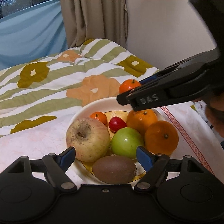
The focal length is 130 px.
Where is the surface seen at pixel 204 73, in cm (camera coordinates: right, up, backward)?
(6.9, 2.9, -7.4)

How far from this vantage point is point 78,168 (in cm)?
18.6

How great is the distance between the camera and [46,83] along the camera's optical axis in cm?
68.1

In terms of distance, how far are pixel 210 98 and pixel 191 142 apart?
193 millimetres

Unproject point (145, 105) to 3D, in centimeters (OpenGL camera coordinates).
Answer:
(3.3, 0.6, -12.3)

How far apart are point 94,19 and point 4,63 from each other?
1051 millimetres

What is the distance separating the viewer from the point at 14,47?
92.3 cm

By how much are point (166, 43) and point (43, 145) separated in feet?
3.43

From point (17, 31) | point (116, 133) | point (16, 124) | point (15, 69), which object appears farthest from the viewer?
point (17, 31)

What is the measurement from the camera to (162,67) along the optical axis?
1.00 metres

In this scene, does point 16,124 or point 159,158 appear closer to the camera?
point 159,158

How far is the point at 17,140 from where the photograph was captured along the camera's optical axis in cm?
24.3

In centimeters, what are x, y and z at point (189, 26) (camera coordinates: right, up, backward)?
(51.5, 57.8, -59.2)

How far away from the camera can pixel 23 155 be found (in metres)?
0.22

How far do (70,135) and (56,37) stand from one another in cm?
135.6

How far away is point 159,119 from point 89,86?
501 mm

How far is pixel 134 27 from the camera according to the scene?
3.543 feet

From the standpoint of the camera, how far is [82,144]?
0.18 m

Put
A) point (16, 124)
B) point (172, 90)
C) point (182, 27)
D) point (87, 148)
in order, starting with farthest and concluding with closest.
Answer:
point (182, 27) > point (16, 124) > point (87, 148) > point (172, 90)

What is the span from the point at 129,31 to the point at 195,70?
1.38 metres

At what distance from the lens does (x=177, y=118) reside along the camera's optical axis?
11.87 inches

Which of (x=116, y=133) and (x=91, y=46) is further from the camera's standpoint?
(x=91, y=46)

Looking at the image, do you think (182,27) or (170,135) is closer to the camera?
(170,135)
